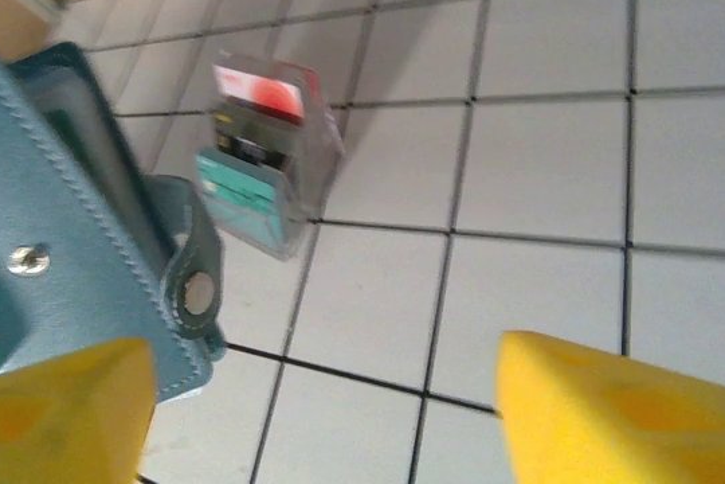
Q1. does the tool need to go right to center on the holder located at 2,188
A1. no

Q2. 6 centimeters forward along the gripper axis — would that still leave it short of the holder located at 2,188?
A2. no

